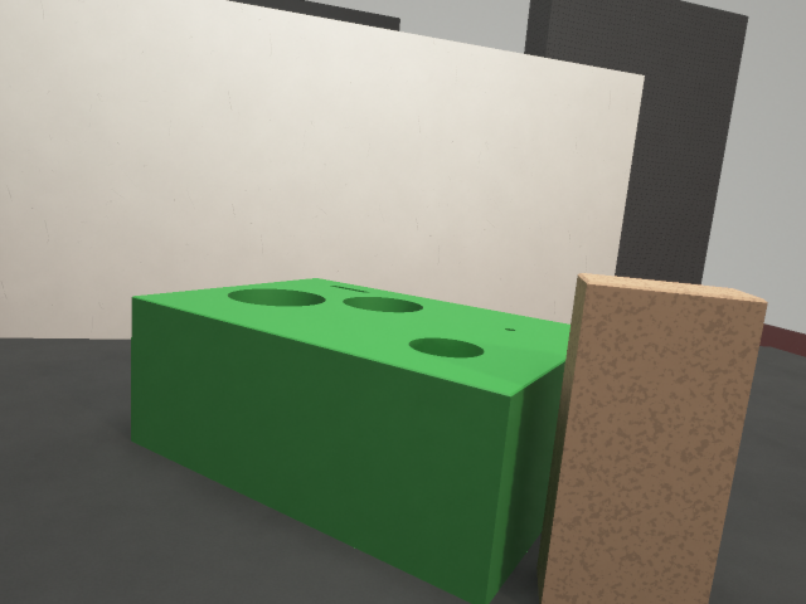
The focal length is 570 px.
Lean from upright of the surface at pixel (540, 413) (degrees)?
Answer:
Approx. 0°.
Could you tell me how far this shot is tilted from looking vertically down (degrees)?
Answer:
Approx. 80°.
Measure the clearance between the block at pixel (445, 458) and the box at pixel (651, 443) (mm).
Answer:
Approx. 6 millimeters.
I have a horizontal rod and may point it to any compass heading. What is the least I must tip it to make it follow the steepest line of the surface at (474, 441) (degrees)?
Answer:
Approx. 90°.
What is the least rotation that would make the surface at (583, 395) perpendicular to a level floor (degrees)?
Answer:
Approx. 0°.
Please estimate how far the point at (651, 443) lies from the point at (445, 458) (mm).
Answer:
Approx. 60 millimeters.
